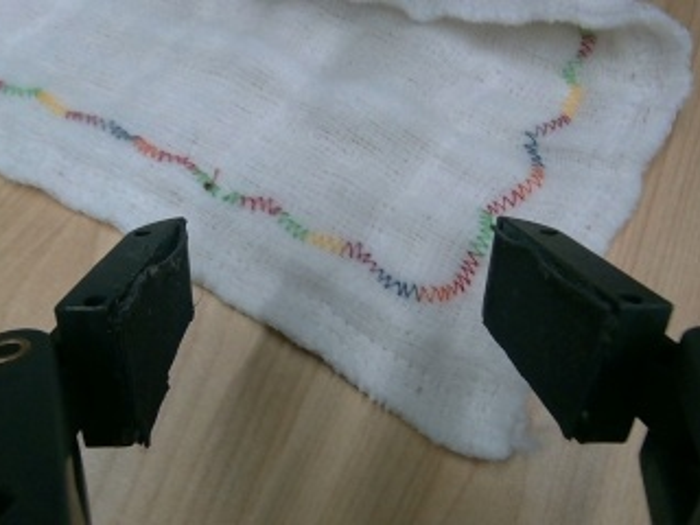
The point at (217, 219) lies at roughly 134 millimeters from the camera.
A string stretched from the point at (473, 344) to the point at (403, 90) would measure 81 millimeters.
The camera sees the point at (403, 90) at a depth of 152 millimeters.
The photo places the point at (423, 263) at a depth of 131 millimeters.
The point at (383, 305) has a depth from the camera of 126 millimeters.
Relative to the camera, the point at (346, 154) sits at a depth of 144 millimeters.
